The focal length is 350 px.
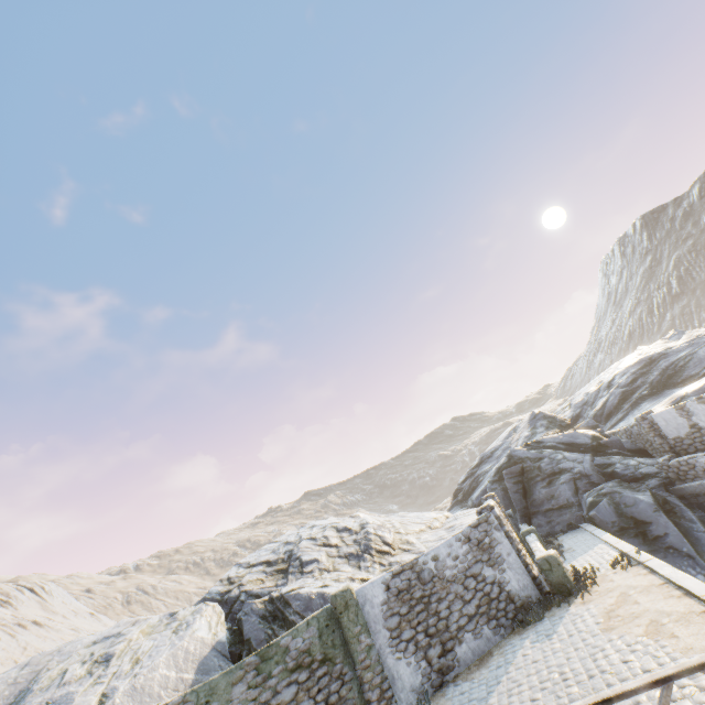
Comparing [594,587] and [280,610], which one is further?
[280,610]

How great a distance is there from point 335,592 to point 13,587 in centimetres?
7442

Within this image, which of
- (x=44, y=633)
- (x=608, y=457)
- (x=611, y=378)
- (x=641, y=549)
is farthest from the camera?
(x=44, y=633)

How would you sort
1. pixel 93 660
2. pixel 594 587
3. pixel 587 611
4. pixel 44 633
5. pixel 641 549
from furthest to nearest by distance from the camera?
pixel 44 633 → pixel 641 549 → pixel 93 660 → pixel 594 587 → pixel 587 611

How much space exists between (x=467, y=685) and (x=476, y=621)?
1.81 meters

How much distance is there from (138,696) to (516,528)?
56.8 feet

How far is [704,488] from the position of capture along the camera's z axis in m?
14.9

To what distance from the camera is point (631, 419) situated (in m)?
23.1

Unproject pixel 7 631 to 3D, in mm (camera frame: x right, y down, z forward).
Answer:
(-30860, 24954, 31500)

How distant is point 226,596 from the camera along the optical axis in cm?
1619

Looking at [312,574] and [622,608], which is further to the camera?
[312,574]

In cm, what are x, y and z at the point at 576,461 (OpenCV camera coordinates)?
(1221, 591, 1920)

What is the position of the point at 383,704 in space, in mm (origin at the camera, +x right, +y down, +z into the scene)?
(808, 9056, 9070)

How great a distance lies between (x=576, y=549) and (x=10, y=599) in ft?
240

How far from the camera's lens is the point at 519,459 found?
856 inches

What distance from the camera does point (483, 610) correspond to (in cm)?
1080

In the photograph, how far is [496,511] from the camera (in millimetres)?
12523

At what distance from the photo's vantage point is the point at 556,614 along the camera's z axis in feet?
33.7

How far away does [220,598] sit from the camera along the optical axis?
53.3 ft

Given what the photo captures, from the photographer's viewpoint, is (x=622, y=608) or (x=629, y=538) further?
(x=629, y=538)

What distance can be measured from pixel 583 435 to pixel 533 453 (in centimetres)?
303

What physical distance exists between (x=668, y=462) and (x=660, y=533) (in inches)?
128

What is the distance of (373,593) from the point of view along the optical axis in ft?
34.4
